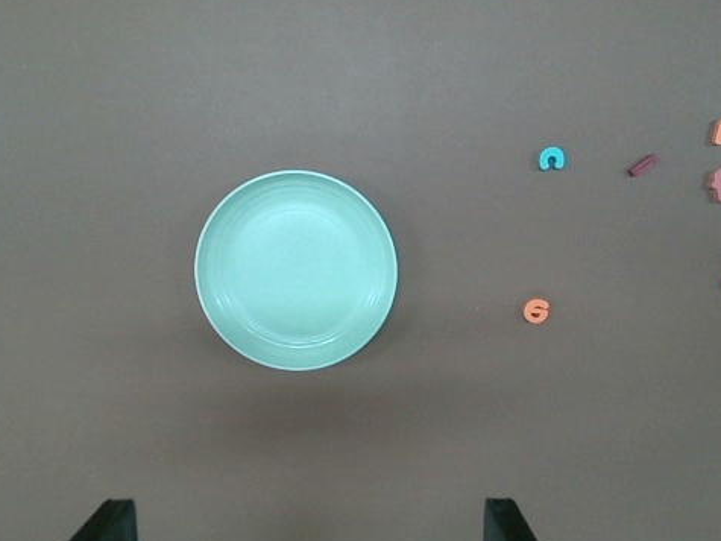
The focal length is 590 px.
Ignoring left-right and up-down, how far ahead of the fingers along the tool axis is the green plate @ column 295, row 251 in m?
0.432
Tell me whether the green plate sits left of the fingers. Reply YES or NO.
YES.
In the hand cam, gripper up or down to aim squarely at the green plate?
up
